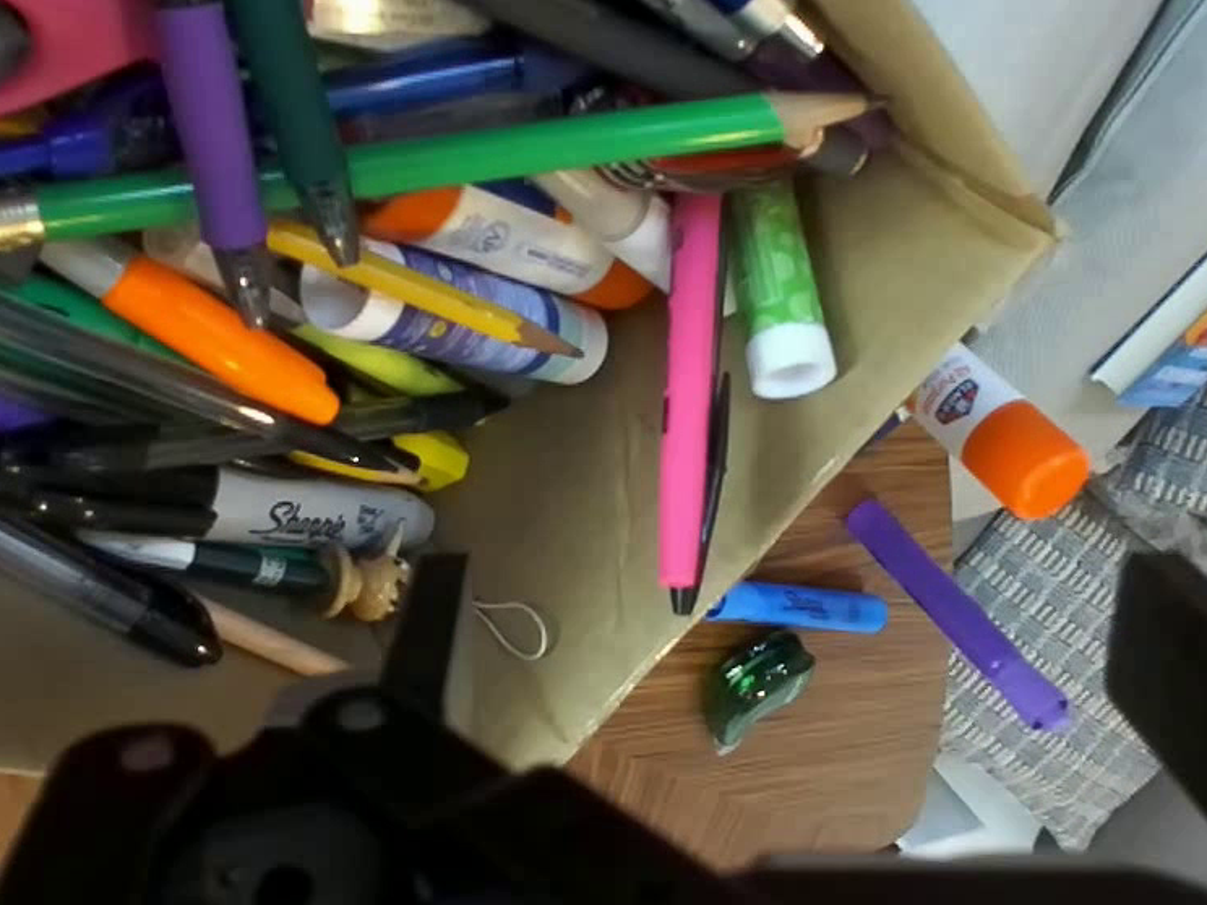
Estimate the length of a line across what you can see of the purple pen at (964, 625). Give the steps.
True size ≈ 11.7 cm
Opposite edges: (854, 508), (1061, 727)
Apparent size = √((1061 − 854)² + (727 − 508)²) = 301 px
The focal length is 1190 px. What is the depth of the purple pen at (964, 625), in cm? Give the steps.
Depth = focal length × true size / apparent size = 1190 × 11.7 / 301 = 46.3 cm
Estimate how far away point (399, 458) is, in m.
0.30
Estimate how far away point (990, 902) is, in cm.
9.1
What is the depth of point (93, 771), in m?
0.10
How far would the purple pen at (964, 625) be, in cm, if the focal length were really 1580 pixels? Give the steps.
Depth = focal length × true size / apparent size = 1580 × 11.7 / 301 = 61.4 cm
